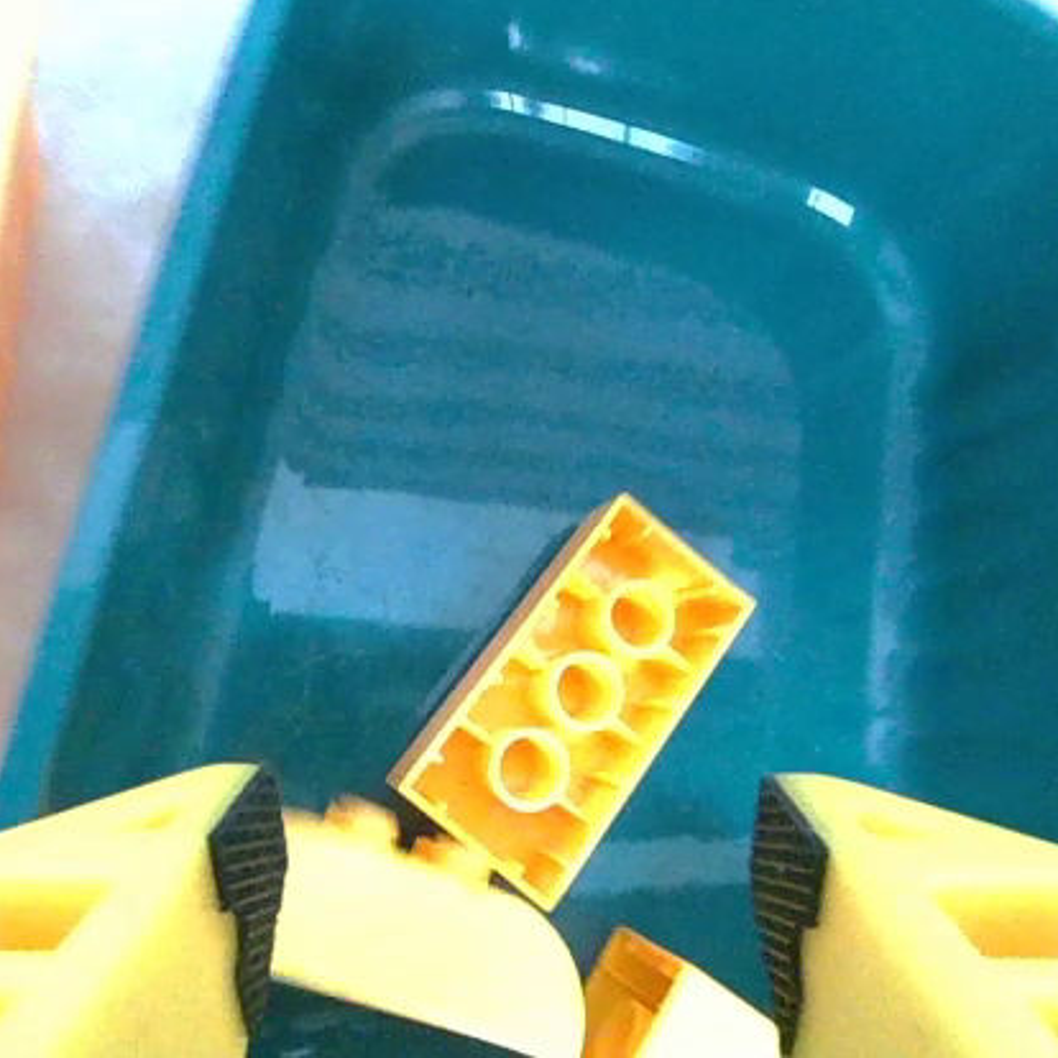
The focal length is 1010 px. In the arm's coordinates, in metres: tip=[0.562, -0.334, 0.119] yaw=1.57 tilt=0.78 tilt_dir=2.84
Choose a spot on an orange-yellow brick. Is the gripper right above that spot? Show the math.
Orange-yellow brick: pixel (578, 727)
Spot straight below the gripper: (387, 788)
Offset right in the picture ≈ 0.031 m
Offset up in the picture ≈ 0.010 m
Picture right, in the arm's axes = (cos(yaw), sin(yaw)) = (cos(1.57), sin(1.57)) = (0.001, 1.000)
Picture up, in the arm's axes = (-sin(yaw), cos(yaw)) = (-1.000, 0.001)
Move = offset right · picture right + offset up · picture up = 0.031 · (0.001, 1.000) + 0.010 · (-1.000, 0.001) = (-0.010, 0.031) m
Goal = tip + move = (0.562, -0.334) + (-0.010, 0.031) = (0.552, -0.303) m
Length of the move = √((-0.010)² + 0.031²) = 0.033 m
Lined up (within 0.02 m)? 0.033 ≥ 0.02, so no
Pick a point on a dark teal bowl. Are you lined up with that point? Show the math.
Dark teal bowl: pixel (1028, 497)
Spot straight below the gripper: (387, 788)
Offset right in the picture ≈ 0.121 m
Offset up in the picture ≈ 0.053 m
Picture right, in the arm's axes = (cos(yaw), sin(yaw)) = (cos(1.57), sin(1.57)) = (0.001, 1.000)
Picture up, in the arm's axes = (-sin(yaw), cos(yaw)) = (-1.000, 0.001)
Move = offset right · picture right + offset up · picture up = 0.121 · (0.001, 1.000) + 0.053 · (-1.000, 0.001) = (-0.053, 0.121) m
Goal = tip + move = (0.562, -0.334) + (-0.053, 0.121) = (0.509, -0.213) m
Length of the move = √((-0.053)² + 0.121²) = 0.132 m
Lined up (within 0.02 m)? 0.132 ≥ 0.02, so no
